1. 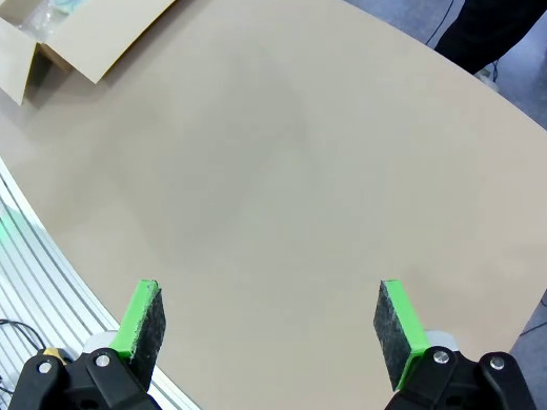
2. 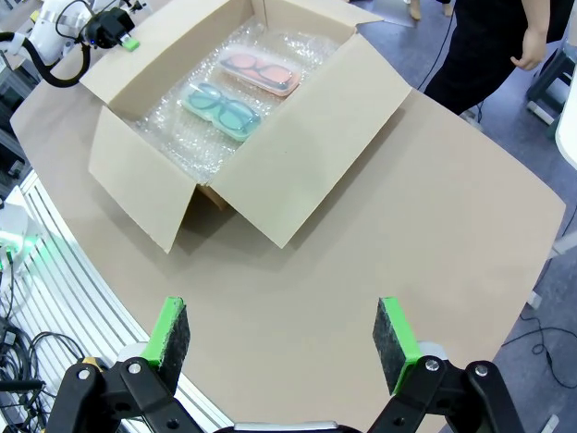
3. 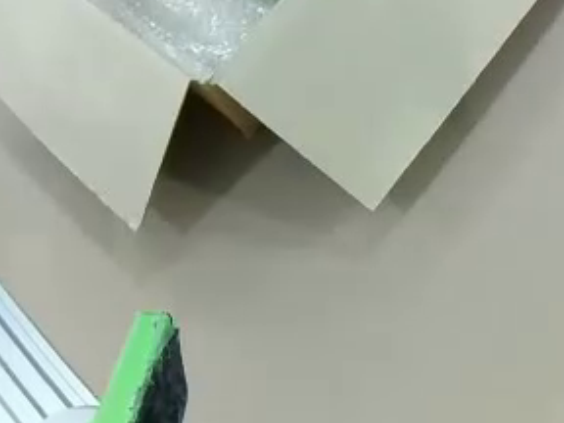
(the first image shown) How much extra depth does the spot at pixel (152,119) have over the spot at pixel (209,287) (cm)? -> About 7.4 cm.
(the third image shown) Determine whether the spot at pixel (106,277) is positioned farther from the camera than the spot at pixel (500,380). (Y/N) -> Y
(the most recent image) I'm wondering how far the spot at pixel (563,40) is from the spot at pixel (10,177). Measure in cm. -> Approximately 45.7 cm.
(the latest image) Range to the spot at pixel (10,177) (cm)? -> It's roughly 58.2 cm from the lens.
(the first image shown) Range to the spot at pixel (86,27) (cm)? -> Around 50.4 cm.
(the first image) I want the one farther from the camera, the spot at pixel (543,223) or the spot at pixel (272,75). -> That's the spot at pixel (272,75).
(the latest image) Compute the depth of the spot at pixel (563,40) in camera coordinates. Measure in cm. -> Roughly 47.0 cm.
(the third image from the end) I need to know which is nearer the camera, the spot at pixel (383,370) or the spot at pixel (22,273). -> The spot at pixel (383,370) is nearer the lens.
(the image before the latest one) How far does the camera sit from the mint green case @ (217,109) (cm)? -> I'd say 52.7 cm.
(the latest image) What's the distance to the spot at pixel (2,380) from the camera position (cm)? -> 71.0 cm, roughly.
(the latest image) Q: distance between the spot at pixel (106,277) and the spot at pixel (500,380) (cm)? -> Roughly 29.4 cm in a straight line.
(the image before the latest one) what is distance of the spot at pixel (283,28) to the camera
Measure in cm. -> Looks like 59.3 cm.
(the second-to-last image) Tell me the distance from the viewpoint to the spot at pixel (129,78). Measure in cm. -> The spot at pixel (129,78) sits about 50.1 cm away.
